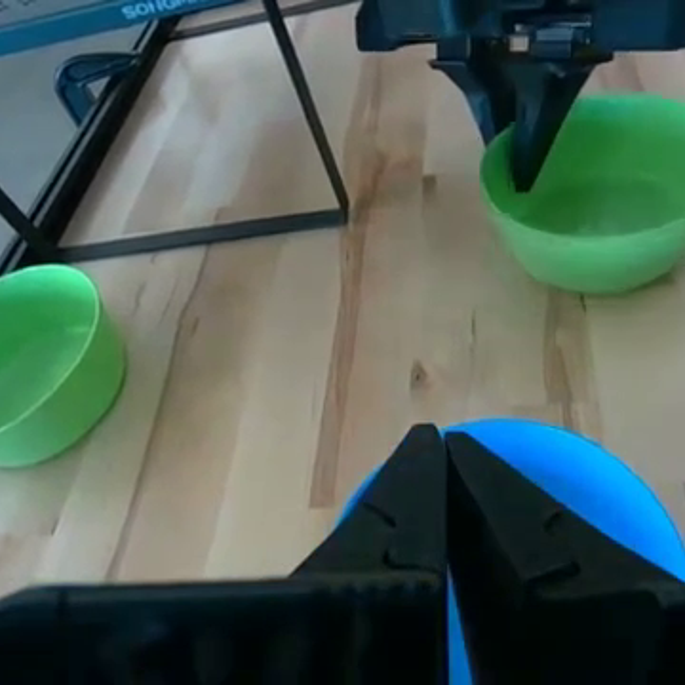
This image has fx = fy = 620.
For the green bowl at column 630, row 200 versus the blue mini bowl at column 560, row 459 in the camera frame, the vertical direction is up.
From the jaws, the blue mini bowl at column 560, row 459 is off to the right as seen in the photo.
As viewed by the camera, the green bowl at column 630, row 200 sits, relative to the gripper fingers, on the right.
